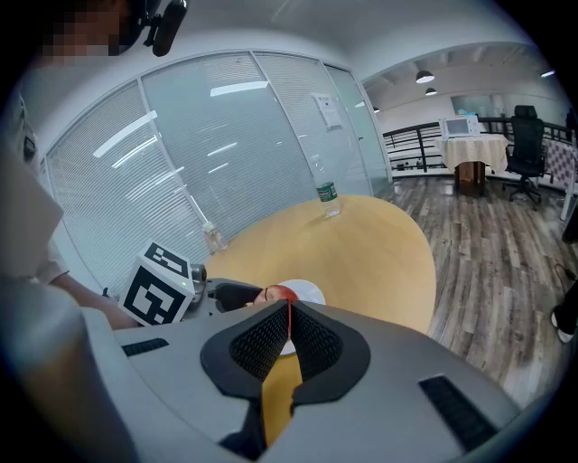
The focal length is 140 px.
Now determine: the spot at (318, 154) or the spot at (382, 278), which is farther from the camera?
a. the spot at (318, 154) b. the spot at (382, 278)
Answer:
a.
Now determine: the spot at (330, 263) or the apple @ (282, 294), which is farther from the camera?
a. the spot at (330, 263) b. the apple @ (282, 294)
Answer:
a.
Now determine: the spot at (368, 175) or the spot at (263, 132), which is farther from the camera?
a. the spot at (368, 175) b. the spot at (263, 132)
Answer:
a.
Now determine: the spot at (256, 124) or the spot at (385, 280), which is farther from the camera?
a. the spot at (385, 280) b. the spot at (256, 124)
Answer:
b.
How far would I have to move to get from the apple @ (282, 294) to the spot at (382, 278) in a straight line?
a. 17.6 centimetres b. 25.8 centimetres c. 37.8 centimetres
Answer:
a.
